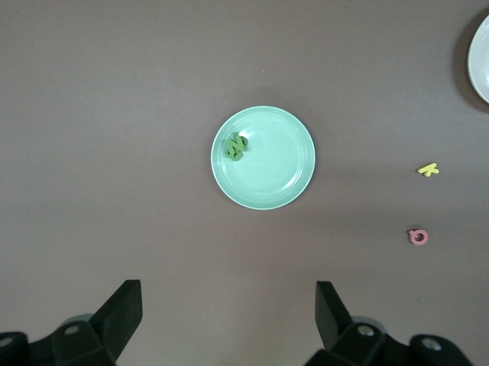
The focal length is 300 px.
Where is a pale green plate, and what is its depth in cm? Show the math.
Position in the image: (273, 171)
Opposite edges: (211, 157), (315, 157)
Apparent span = 315 - 211 = 104 px
True span: about 20.0 cm
Distance = focal length * true span / apparent span = 300 * 20.0 / 104 = 57.7 cm
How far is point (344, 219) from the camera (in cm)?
60.4
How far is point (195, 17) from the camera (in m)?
0.559
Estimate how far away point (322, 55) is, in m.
0.556
